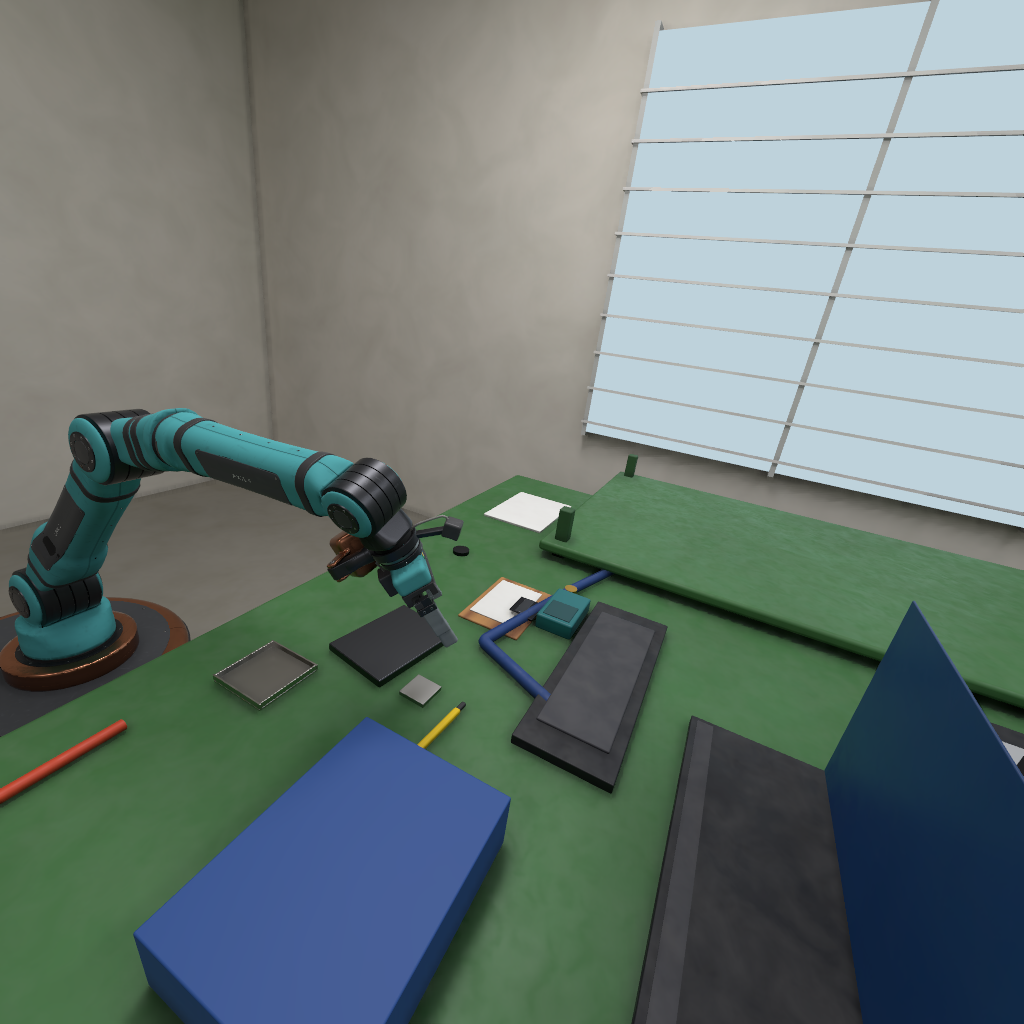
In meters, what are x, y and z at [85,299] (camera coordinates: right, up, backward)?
(-2.329, 1.161, -2.581)

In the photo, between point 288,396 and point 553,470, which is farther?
point 288,396

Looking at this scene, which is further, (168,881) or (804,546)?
(804,546)

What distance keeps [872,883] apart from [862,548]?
4.354 ft

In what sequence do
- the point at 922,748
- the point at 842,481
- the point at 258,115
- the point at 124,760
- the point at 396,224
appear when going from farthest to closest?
the point at 258,115 → the point at 396,224 → the point at 842,481 → the point at 124,760 → the point at 922,748

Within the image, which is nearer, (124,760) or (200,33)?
(124,760)

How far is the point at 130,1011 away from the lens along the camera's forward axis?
16.18 inches

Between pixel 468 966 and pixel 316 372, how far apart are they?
3603mm

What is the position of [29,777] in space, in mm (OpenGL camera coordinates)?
(-582, -320, -570)

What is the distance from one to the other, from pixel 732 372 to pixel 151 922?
2444 millimetres

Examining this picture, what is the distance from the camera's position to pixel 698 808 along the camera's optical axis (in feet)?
2.084

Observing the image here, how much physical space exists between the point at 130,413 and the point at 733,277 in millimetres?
2254

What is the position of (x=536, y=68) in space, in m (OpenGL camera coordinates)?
(0.117, 2.124, -2.263)

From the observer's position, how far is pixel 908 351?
1.897 m

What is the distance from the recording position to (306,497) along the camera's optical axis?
0.615 meters

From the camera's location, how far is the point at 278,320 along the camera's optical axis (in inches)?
136.67

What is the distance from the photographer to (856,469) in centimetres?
209.6

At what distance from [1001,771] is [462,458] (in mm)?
2882

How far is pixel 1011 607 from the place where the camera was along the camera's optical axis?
125.8cm

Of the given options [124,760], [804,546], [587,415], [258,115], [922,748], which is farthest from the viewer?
[258,115]

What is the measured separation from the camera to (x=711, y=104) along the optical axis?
1957 mm

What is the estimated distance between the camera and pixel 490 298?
2697mm

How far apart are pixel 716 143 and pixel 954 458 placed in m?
1.637
